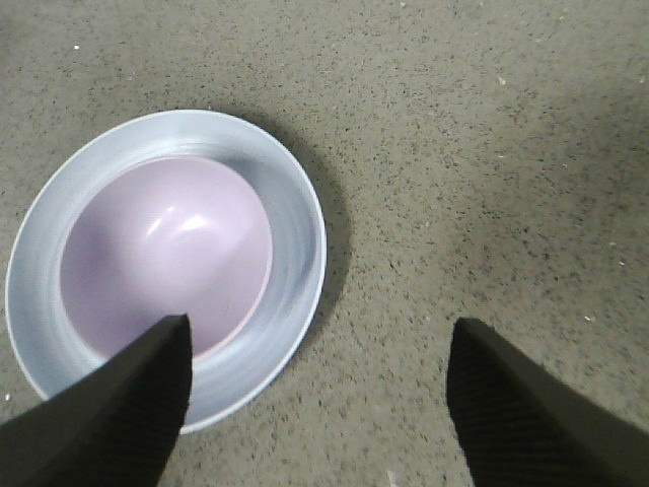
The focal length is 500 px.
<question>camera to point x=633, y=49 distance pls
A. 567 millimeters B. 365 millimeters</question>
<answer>B</answer>
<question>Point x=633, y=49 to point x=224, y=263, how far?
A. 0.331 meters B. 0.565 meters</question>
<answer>A</answer>
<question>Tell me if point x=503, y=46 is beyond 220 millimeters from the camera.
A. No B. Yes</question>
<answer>B</answer>
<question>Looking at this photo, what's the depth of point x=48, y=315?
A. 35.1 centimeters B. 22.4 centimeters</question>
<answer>A</answer>
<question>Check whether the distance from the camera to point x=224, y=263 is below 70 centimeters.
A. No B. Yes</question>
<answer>B</answer>
